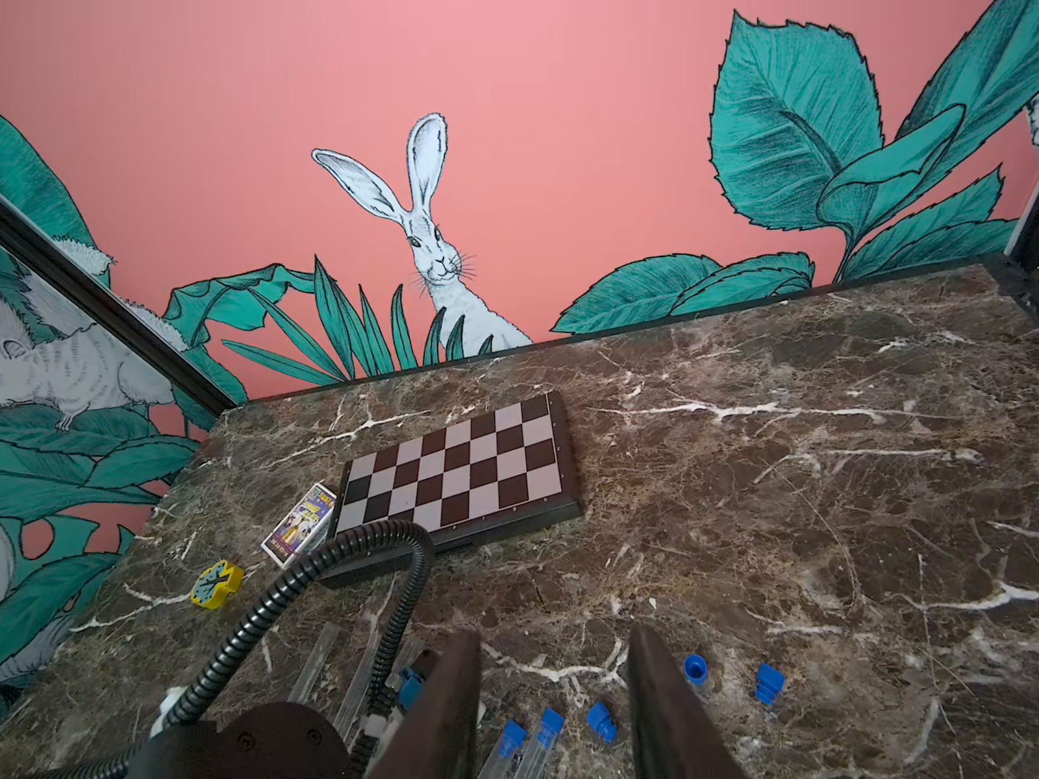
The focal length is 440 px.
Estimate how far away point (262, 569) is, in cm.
51.5
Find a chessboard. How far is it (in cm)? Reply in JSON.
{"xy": [478, 480], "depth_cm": 45.9}
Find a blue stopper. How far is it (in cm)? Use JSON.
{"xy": [599, 715], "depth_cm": 31.1}
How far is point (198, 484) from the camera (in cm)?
66.7
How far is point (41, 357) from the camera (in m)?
0.606
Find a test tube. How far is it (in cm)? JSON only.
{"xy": [551, 720], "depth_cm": 31.9}
